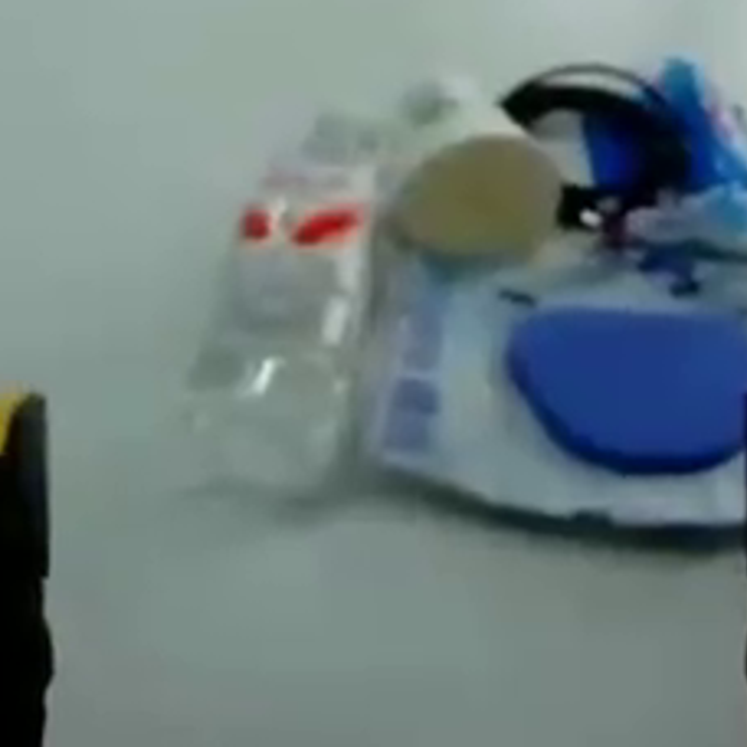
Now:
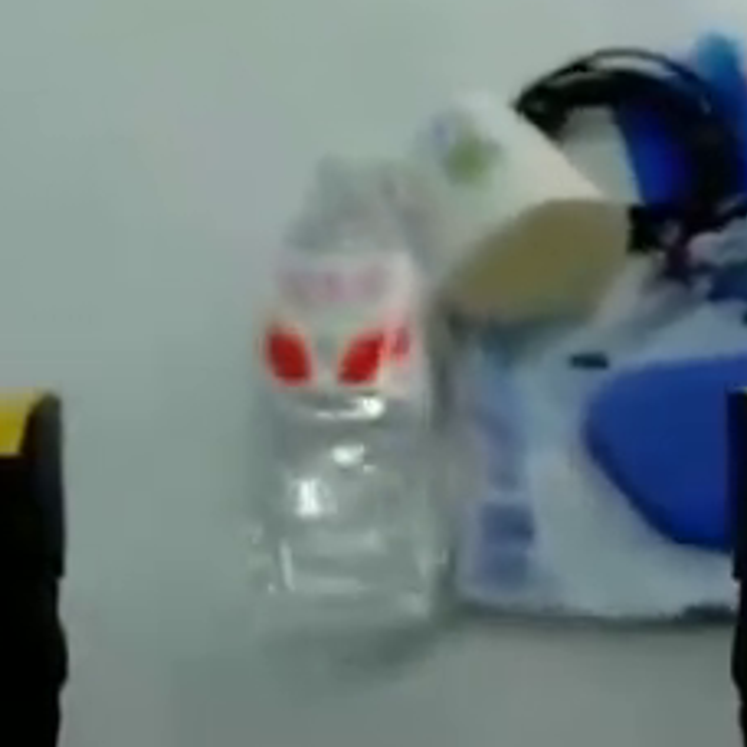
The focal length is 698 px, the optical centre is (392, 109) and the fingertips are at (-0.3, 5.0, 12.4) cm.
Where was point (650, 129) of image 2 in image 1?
[611, 134]
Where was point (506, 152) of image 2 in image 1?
[462, 105]
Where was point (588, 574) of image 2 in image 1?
[486, 464]
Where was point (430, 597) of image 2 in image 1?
[339, 457]
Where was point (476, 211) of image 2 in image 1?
[427, 142]
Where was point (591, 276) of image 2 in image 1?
[529, 225]
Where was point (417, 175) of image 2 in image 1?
[391, 130]
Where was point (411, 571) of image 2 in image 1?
[324, 434]
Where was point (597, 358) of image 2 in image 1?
[527, 297]
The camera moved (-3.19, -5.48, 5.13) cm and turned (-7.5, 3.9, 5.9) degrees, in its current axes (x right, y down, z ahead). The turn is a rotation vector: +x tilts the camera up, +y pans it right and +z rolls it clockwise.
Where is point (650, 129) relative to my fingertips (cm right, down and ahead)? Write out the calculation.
Match in image 1: (611, 134)
Lens distortion: small
Without the rotation = (611, 134) rotated by (7.5, -3.9, -5.9) degrees = (558, 23)
Disparity in y = 23 - 129 = -106 px
Pixels from centre = 23 - 109 = -86 px
Depth = (focal length * move down - pixels from centre * move ahead) / disparity = (698 * (-5.48) - (-86) * 5.13) / (-106) = (-3825.04 - (-441.18)) / (-106) = -3383.86 / (-106) = 31.9 cm
Right of the camera ~ 12.4 cm
Down from the camera ~ 0.9 cm
Offset = (right, down, depth) - fingertips = (12.4, 0.9, 31.9) - (-0.3, 5.0, 12.4) = (12.7, -4.1, 19.5) cm
Between the fingers? no
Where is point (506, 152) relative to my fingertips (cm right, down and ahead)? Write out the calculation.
Match in image 1: (462, 105)
Lens distortion: small
Without the rotation = (462, 105) rotated by (7.5, -3.9, -5.9) degrees = (409, 9)
Disparity in y = 9 - 152 = -143 px
Pixels from centre = 9 - 109 = -100 px
Depth = (focal length * move down - pixels from centre * move ahead) / disparity = (698 * (-5.48) - (-100) * 5.13) / (-143) = (-3825.04 - (-513)) / (-143) = -3312.04 / (-143) = 23.2 cm
Right of the camera = (x - centre x) * depth / focal length = (506 - 392) * 23.2 / 698 = 3.8 cm
Down from the camera = (y - centre y) * depth / focal length = (152 - 109) * 23.2 / 698 = 1.4 cm
Offset = (right, down, depth) - fingertips = (3.8, 1.4, 23.2) - (-0.3, 5.0, 12.4) = (4.1, -3.6, 10.8) cm
Between the fingers? no
